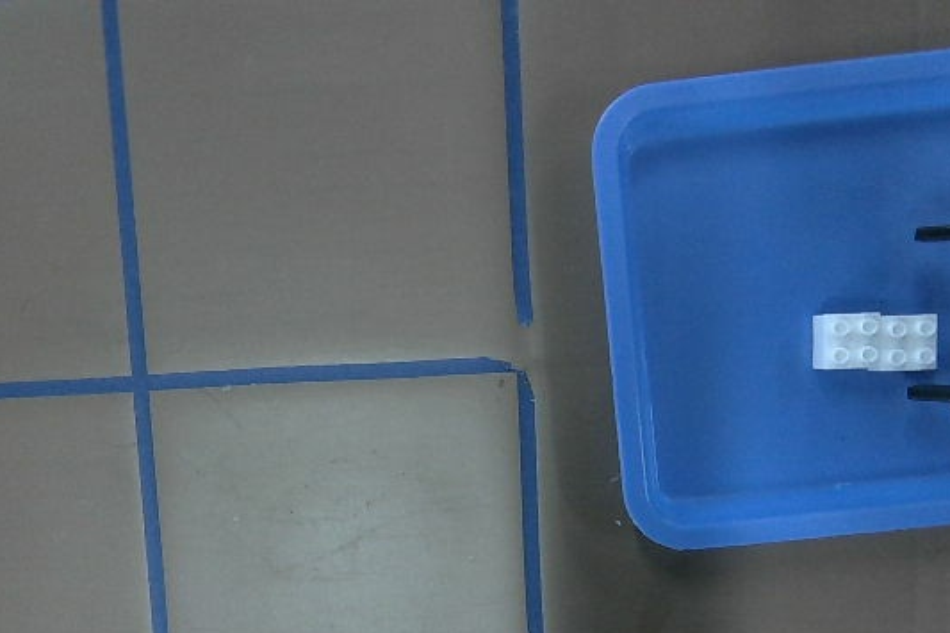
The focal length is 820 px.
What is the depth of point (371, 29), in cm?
49.8
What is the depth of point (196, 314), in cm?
51.8
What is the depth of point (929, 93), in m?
0.48
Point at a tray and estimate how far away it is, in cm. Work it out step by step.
Location: (795, 528)
Edge pixels: (814, 64), (859, 534)
Apparent size = sqrt((859 - 814)**2 + (534 - 64)**2) = 472 px
Physical size ~ 27.0 cm
Depth = focal length * physical size / apparent size = 820 * 27.0 / 472 = 46.9 cm
